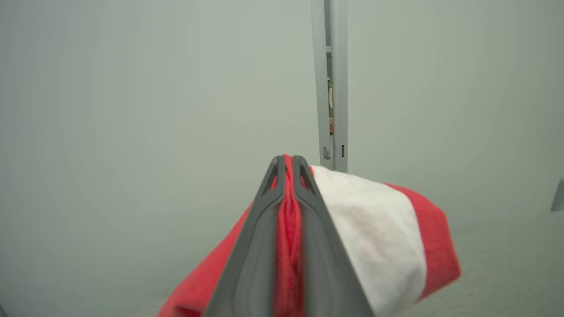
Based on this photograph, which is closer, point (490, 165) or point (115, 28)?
point (115, 28)

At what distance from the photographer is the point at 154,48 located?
46.6 centimetres

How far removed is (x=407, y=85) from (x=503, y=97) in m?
0.322

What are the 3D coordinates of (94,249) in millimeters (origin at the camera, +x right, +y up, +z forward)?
(-526, -274, 573)

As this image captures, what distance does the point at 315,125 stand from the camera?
552 millimetres

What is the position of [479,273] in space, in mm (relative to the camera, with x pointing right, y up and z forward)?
(307, -191, 318)

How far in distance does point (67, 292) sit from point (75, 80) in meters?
0.629

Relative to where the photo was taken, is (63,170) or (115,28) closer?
(115,28)

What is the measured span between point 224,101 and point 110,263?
57.0 centimetres

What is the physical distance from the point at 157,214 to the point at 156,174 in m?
0.117

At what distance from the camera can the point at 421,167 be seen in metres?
0.621

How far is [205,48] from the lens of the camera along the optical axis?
47.8 cm

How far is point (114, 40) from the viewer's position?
452mm

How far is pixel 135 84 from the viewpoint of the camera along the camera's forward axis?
1.575 ft

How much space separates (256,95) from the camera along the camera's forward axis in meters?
0.517

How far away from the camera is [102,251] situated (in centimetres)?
57.7

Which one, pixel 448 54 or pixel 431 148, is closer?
pixel 448 54
